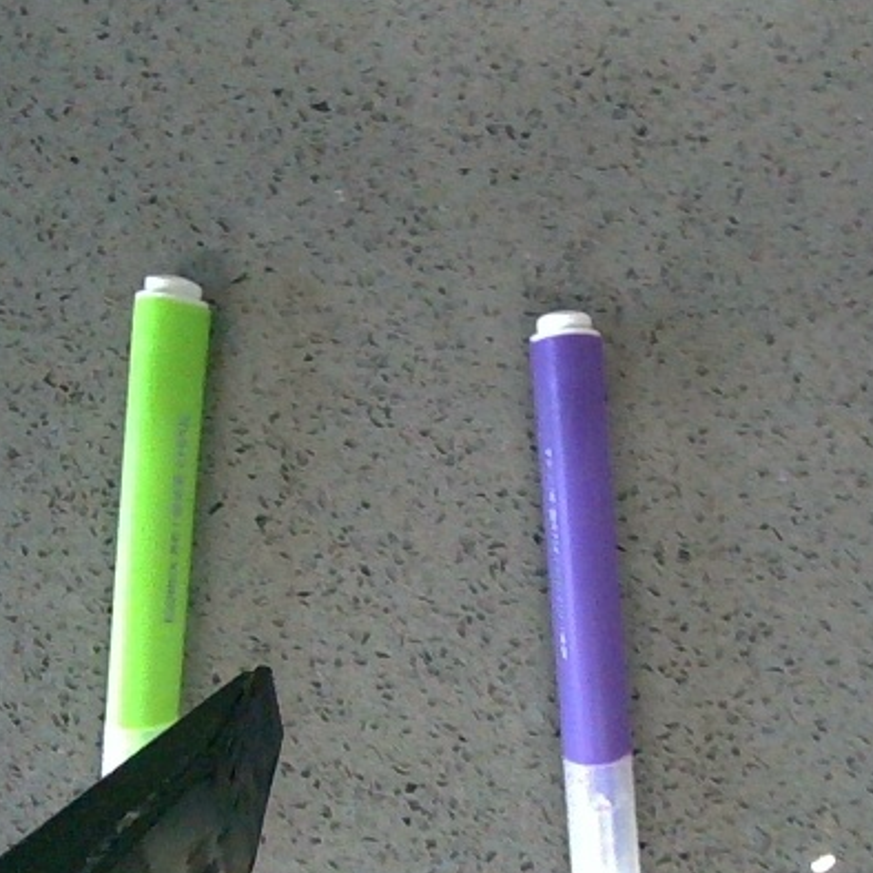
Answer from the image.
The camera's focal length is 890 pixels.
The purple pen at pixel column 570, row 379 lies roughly 10cm from the fingertips.
